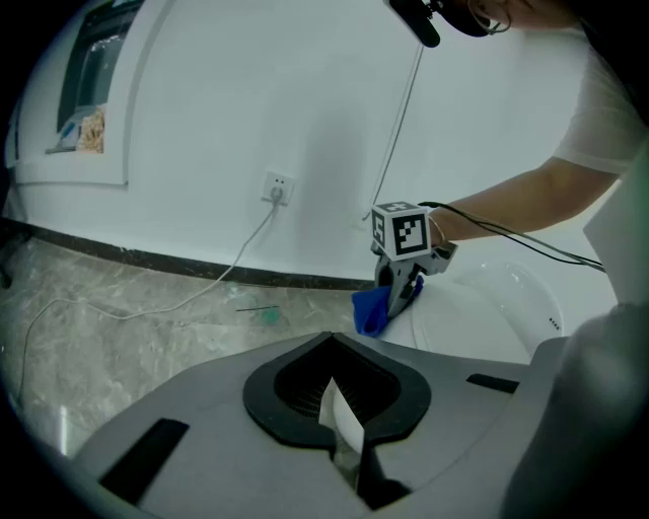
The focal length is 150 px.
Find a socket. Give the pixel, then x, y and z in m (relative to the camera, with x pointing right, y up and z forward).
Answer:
(276, 187), at (-0.154, 0.220, 0.429)

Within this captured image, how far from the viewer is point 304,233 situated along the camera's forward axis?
0.56 meters

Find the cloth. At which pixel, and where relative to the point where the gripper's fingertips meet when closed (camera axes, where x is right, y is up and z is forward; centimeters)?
(372, 310), offset (7.1, -3.6, 13.8)

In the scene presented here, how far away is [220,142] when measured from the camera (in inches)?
11.97

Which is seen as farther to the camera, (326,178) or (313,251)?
(313,251)

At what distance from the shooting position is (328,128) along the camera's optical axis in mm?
369

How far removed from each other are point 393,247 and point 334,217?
1.290 ft

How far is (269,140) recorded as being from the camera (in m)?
0.35

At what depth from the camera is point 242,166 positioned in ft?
1.20

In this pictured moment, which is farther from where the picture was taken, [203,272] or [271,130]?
[203,272]

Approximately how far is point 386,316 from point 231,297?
0.54 m

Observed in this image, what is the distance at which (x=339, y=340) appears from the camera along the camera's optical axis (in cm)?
9.3

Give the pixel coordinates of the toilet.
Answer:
(488, 314)

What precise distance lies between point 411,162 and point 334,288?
2.204 ft

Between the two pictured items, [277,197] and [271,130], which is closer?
[271,130]

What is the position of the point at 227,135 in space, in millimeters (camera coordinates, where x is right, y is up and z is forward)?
(-267, 333, 300)

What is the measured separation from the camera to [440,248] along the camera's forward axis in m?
0.23

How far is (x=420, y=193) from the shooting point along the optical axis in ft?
1.95

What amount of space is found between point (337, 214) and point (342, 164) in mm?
175

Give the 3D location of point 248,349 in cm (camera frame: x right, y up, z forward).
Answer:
(-24.7, -28.8, 41.3)
